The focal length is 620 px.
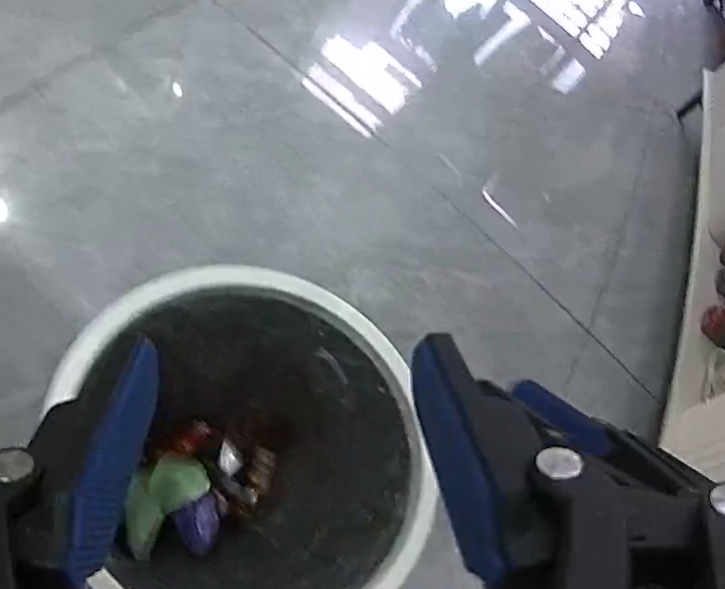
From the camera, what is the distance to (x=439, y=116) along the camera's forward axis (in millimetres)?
977

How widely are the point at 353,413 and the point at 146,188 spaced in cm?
40.1

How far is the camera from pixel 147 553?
43.8 cm

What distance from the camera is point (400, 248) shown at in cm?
82.5

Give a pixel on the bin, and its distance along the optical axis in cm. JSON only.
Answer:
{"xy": [399, 551], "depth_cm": 37.1}

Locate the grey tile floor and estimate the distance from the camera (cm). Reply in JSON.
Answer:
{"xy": [94, 64], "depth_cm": 71.4}

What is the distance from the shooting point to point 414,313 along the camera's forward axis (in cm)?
79.3

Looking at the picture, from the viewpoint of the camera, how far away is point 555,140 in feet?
3.62

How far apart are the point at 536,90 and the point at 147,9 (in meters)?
0.77

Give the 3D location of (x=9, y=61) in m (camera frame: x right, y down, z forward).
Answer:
(-0.457, -0.291, 0.656)

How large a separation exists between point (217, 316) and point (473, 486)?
0.35 meters

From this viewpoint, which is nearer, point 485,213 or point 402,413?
point 402,413

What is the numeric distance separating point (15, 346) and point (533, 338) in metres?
0.68

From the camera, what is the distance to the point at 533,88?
1147mm

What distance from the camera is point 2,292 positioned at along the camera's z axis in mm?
559

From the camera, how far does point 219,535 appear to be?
48.5 cm

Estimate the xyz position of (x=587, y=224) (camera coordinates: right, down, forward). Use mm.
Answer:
(405, -113, 1043)

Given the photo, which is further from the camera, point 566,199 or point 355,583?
point 566,199

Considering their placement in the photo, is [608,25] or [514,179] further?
[608,25]
